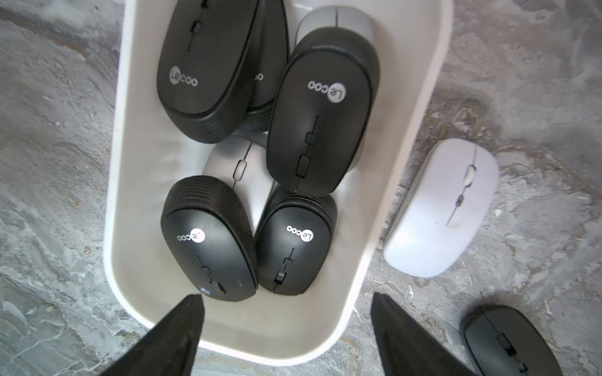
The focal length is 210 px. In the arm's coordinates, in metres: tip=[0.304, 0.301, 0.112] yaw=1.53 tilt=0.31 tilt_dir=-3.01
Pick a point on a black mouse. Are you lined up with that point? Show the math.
Black mouse: at (508, 342)
Going straight down, the gripper lands at: (295, 240)
Gap right in the picture ≈ 0.185 m
Gap up in the picture ≈ -0.086 m
Picture right, in the arm's axes = (cos(yaw), sin(yaw)) = (cos(1.53), sin(1.53)) = (0.041, 0.999)
Picture up, in the arm's axes = (-sin(yaw), cos(yaw)) = (-0.999, 0.041)
Move = gap right * picture right + gap up * picture up = 0.185 * (0.041, 0.999) + (-0.086) * (-0.999, 0.041) = (0.093, 0.181) m
Target = tip + move = (0.304, 0.301) + (0.093, 0.181) = (0.397, 0.482) m
Distance to move = sqrt(0.093^2 + 0.181^2) = 0.203 m
Lined up (within 0.02 m)? 0.203 >= 0.02, so no
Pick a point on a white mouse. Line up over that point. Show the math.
White mouse: at (443, 208)
Going straight down, the gripper lands at: (295, 240)
Gap right in the picture ≈ 0.112 m
Gap up in the picture ≈ 0.025 m
Picture right, in the arm's axes = (cos(yaw), sin(yaw)) = (cos(1.53), sin(1.53)) = (0.041, 0.999)
Picture up, in the arm's axes = (-sin(yaw), cos(yaw)) = (-0.999, 0.041)
Move = gap right * picture right + gap up * picture up = 0.112 * (0.041, 0.999) + 0.025 * (-0.999, 0.041) = (-0.020, 0.113) m
Target = tip + move = (0.304, 0.301) + (-0.020, 0.113) = (0.284, 0.414) m
Distance to move = sqrt((-0.020)^2 + 0.113^2) = 0.115 m
Lined up to begin with (within 0.02 m)? 0.115 >= 0.02, so no
